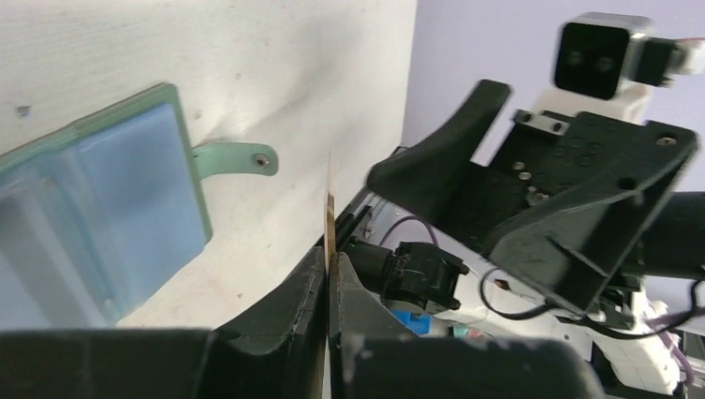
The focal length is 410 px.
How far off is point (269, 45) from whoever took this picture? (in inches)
~11.2 inches.

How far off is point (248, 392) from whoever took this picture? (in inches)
~1.8 inches.

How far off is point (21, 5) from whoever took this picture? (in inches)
~5.5 inches.

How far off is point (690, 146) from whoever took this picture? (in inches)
~7.4 inches.

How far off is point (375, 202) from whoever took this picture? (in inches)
~24.2 inches.

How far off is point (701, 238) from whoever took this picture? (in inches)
~9.5 inches.

